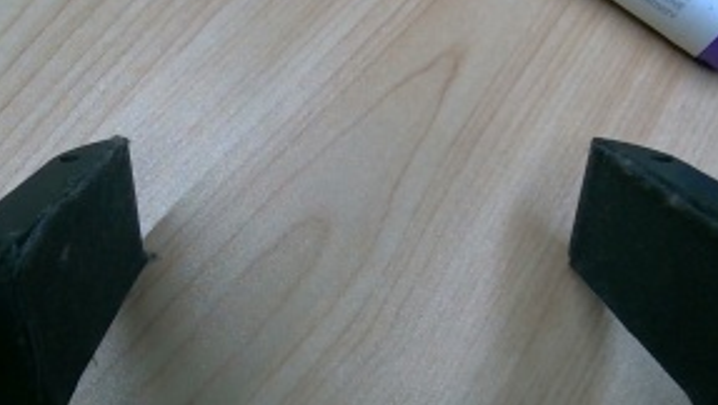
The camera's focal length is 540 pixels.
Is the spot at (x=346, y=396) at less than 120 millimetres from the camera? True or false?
true
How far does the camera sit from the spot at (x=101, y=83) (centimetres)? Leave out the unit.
11
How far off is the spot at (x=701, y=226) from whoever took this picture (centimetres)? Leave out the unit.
7
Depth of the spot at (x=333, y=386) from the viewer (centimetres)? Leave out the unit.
9
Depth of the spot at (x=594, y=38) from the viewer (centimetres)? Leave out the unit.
12
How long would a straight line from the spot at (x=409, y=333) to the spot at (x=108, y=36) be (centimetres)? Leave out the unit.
9
